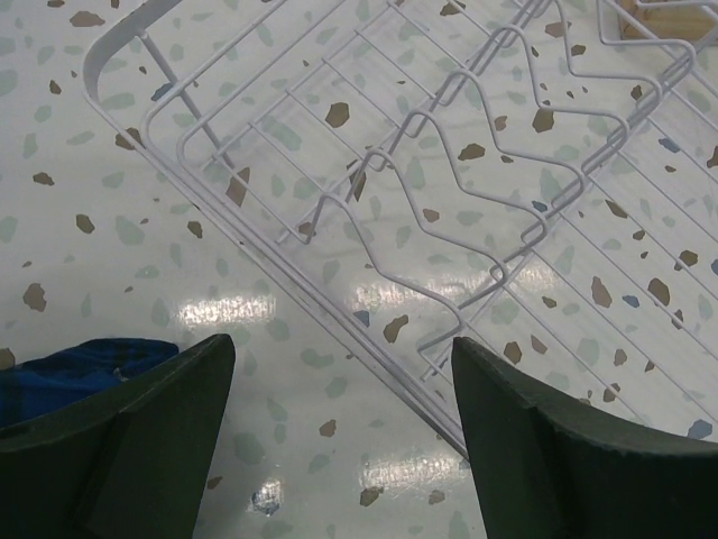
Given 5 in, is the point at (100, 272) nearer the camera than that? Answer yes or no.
No
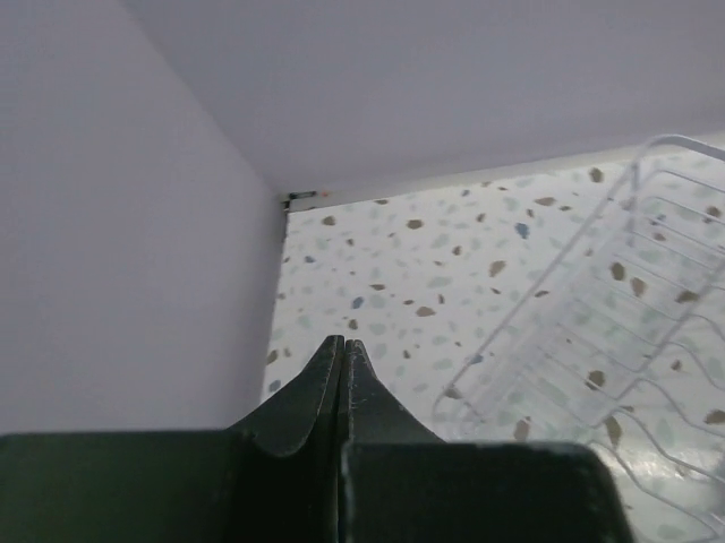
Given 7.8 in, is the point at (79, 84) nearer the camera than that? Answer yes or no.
No
